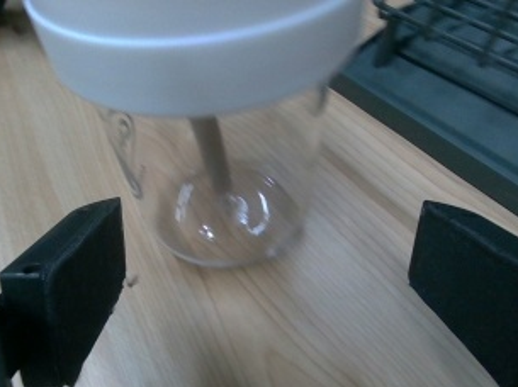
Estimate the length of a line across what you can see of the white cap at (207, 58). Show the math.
Physical size ≈ 6.9 cm
Endpoints: (50, 58), (347, 58)
Size in the image = 347 - 50 = 297 px
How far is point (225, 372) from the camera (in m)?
0.126
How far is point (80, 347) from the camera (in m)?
0.072
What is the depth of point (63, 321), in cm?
6.6
